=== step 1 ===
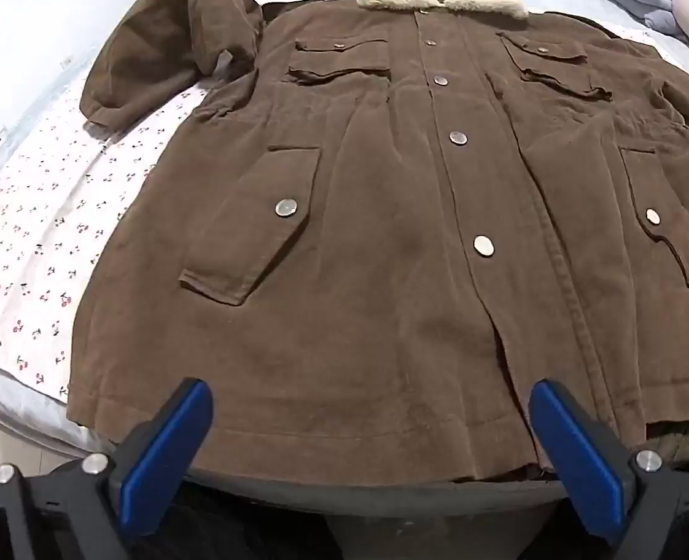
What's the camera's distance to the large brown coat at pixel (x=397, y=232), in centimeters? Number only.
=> 25.5
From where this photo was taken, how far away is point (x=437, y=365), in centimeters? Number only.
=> 20.3
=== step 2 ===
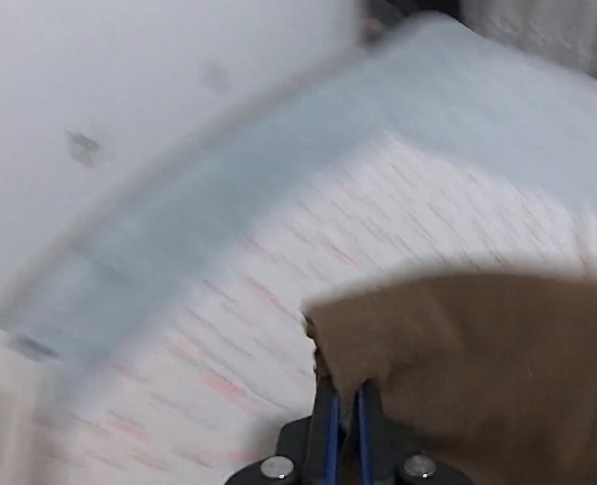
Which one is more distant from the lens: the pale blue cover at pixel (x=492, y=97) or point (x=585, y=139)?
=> pale blue cover at pixel (x=492, y=97)
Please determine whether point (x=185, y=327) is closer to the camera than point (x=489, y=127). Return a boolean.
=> true
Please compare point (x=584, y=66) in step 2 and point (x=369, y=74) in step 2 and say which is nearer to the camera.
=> point (x=369, y=74) in step 2
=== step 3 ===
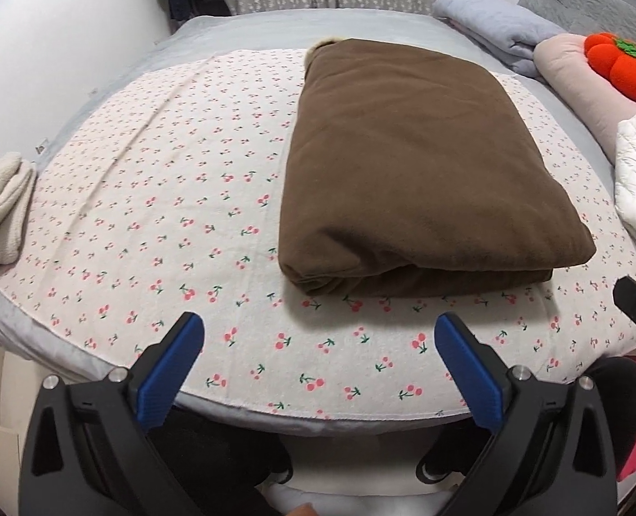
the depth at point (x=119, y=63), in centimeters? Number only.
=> 126.1
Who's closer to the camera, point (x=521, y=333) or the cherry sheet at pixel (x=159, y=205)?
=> point (x=521, y=333)
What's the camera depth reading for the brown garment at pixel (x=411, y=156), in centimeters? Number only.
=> 20.1
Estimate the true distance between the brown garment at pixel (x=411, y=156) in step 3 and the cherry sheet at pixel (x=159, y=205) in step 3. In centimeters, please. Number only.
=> 29.5
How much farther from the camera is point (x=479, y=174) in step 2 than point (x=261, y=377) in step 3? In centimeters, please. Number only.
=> 25.9
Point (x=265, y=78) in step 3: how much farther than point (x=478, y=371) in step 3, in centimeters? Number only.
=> 42.2
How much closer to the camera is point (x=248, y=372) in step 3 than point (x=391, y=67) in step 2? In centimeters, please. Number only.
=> 62.1
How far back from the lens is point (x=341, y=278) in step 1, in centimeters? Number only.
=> 24.4
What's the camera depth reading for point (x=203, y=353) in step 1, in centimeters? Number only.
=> 22.9
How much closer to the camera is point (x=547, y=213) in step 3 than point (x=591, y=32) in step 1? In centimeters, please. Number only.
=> 22.6
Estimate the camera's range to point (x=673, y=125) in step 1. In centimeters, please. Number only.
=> 26.8
